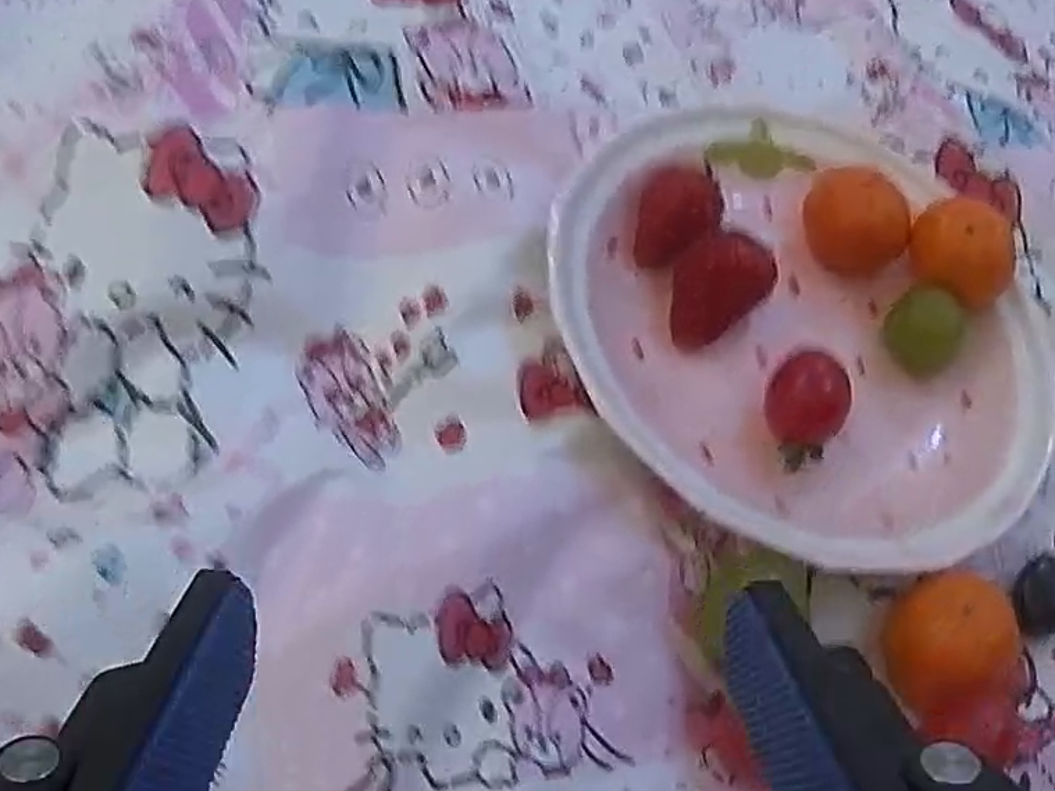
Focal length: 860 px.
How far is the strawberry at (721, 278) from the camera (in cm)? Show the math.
Real size ≈ 4.2 cm
Edge pixels: (669, 322), (763, 243)
Apparent size = √((763 − 669)² + (322 − 243)²) = 123 px
Distance = focal length × real size / apparent size = 860 × 4.2 / 123 = 29.4 cm
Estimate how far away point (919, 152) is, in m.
0.335
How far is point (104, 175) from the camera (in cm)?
26.2
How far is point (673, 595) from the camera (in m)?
0.233
